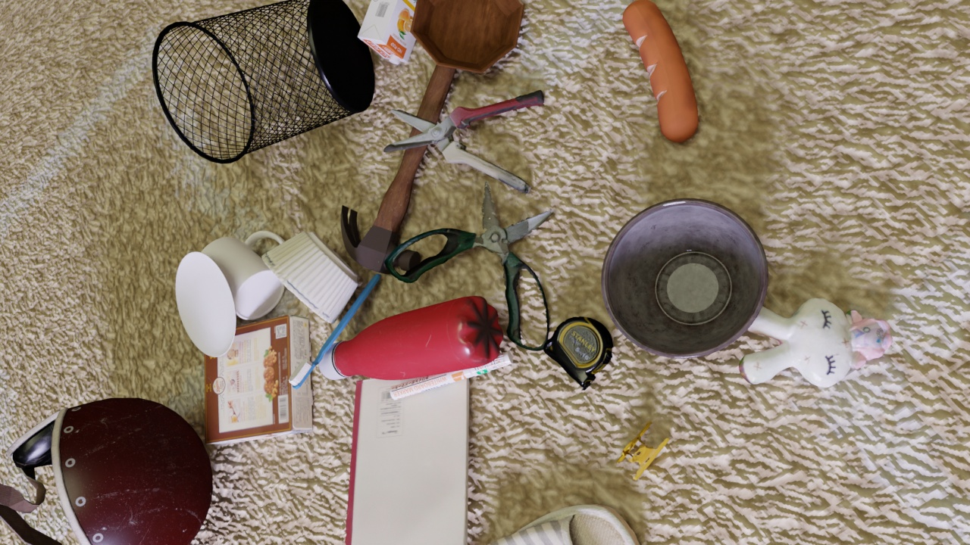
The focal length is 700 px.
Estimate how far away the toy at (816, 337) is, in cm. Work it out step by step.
Edges: (748, 329), (890, 335)
Real size across the view ≈ 12.4 cm
Size in the image = √((890 − 748)² + (335 − 329)²) = 142 px
Distance from the camera = focal length × real size / size in the image = 700 × 12.4 / 142 = 61.1 cm
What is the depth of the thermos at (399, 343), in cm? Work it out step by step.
Edges: (319, 369), (499, 324)
Real size across the view ≈ 20.4 cm
Size in the image = √((499 − 319)² + (369 − 324)²) = 186 px
Distance from the camera = focal length × real size / size in the image = 700 × 20.4 / 186 = 76.8 cm
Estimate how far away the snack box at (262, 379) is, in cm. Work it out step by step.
Edges: (258, 321), (258, 438)
Real size across the view ≈ 14.8 cm
Size in the image = 438 − 321 = 117 px
Distance from the camera = focal length × real size / size in the image = 700 × 14.8 / 117 = 88.5 cm
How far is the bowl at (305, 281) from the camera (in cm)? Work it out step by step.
Edges: (271, 248), (340, 315)
Real size across the view ≈ 11.4 cm
Size in the image = √((340 − 271)² + (315 − 248)²) = 96 px
Distance from the camera = focal length × real size / size in the image = 700 × 11.4 / 96 = 83.1 cm
